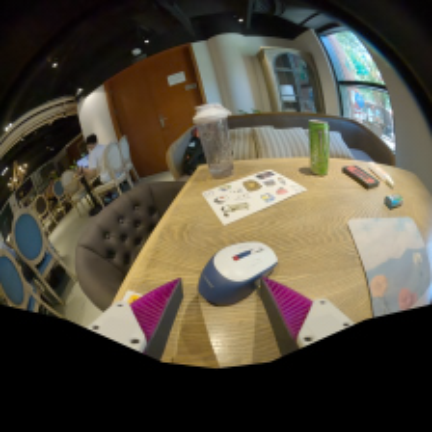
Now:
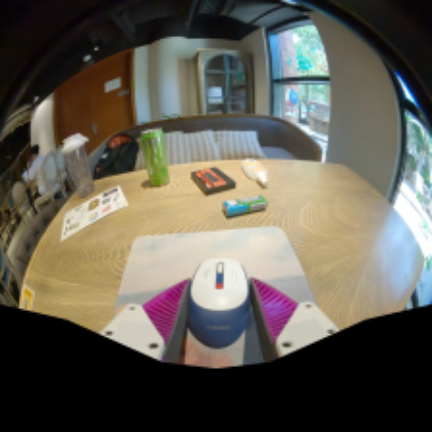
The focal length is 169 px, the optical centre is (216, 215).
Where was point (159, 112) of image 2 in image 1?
[233, 107]
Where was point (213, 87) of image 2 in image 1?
[284, 85]
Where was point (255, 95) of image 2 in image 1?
[323, 95]
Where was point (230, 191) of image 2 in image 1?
[378, 188]
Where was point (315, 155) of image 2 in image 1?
[390, 160]
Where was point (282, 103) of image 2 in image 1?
[350, 105]
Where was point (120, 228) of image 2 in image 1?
[321, 211]
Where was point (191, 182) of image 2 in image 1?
[345, 176]
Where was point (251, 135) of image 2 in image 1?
[338, 136]
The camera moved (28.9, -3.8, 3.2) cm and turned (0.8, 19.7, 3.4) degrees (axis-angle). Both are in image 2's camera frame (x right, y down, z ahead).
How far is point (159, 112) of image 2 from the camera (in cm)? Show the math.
Same point in image 1: (233, 107)
Lens distortion: too large to triangulate
Depth ≈ 224.2 cm
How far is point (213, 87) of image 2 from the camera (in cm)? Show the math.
Same point in image 1: (284, 85)
Lens distortion: too large to triangulate
Depth ≈ 193.2 cm
